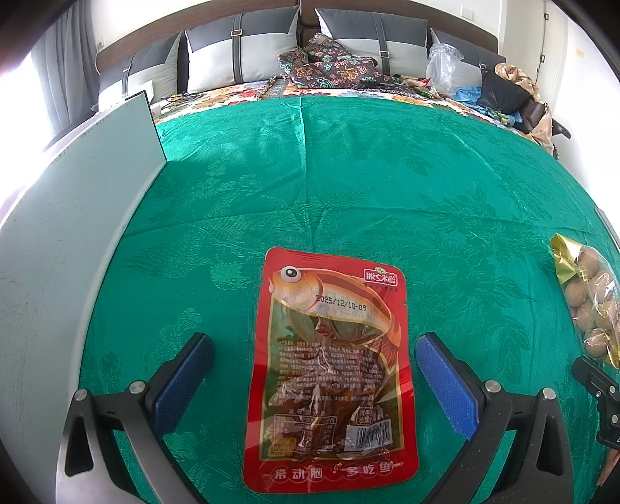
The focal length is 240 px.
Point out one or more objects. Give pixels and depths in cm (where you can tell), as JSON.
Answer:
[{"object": "green cloth", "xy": [349, 186], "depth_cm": 18.5}, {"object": "red fish snack packet", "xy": [331, 372], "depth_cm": 9.2}, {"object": "pale grey panel", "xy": [70, 240]}]

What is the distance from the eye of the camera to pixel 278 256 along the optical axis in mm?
117

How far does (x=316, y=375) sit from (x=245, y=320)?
0.049m

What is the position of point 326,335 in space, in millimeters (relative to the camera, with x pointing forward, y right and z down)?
(101, 6, 30)

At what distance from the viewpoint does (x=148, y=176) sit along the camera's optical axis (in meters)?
0.196

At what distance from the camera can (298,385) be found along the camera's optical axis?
3.45 inches

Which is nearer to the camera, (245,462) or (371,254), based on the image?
(245,462)

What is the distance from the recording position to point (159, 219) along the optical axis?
0.168 meters

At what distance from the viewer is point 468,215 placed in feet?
0.557

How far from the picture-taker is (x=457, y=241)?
151 mm

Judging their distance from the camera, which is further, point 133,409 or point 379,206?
point 379,206

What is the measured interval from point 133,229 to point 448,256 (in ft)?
0.814

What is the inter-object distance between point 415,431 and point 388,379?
0.029 metres

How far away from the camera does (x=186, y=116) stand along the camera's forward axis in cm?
34.9

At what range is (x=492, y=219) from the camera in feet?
0.554

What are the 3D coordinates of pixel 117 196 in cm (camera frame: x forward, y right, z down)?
(14.8, -16.7, -6.0)

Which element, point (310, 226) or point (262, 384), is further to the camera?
point (310, 226)

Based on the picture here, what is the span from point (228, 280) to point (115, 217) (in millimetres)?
129
